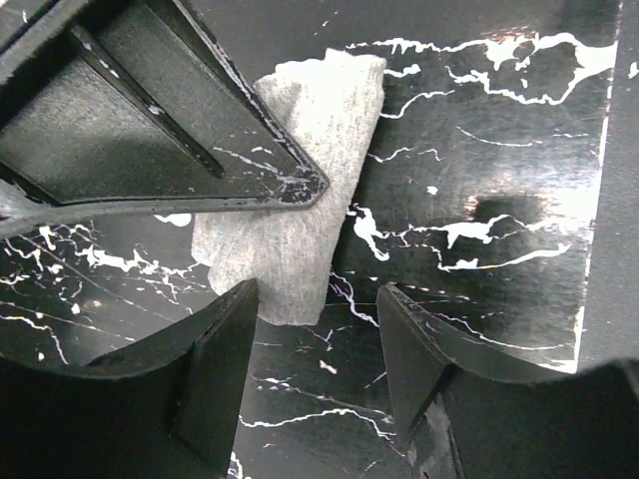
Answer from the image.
Can you tell how far pixel (288, 32) is from the camera?
17.1 centimeters
Tell me the distance between the camera and pixel (617, 112).
12.6 centimeters
What is the depth value of pixel (496, 37)?
13.8 centimeters
Need depth of pixel (518, 309) from the camera.
13.8 centimeters
